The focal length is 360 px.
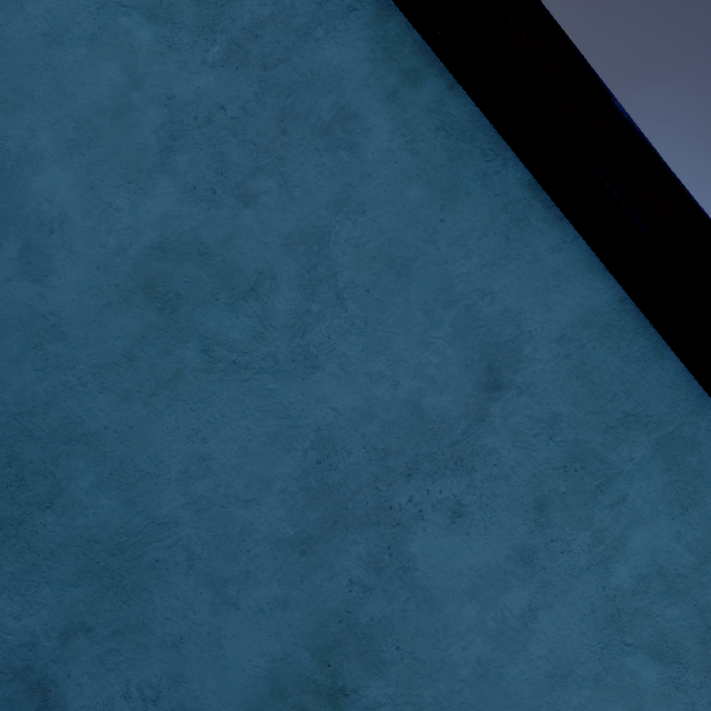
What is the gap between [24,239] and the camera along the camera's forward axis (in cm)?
109

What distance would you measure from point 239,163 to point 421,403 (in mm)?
930

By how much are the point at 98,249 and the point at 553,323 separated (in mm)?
1420

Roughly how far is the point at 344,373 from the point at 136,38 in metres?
1.23

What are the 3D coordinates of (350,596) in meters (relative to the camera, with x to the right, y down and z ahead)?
(-0.02, 0.73, 1.08)

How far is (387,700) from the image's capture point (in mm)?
1073

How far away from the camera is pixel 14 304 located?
1090mm

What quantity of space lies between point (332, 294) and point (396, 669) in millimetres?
1152

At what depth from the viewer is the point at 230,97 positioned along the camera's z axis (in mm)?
1104

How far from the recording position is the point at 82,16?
1.11m

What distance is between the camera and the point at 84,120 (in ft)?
3.61

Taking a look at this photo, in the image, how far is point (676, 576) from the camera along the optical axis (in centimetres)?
108

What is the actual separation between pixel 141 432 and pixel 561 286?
1365 mm

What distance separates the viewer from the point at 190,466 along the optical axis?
108 centimetres

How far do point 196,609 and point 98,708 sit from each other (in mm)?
414

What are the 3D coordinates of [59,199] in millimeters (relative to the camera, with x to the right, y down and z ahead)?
(-913, -481, 1096)

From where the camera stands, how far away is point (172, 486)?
1.08 metres

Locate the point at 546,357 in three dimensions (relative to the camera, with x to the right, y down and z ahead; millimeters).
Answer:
(586, 5, 1093)
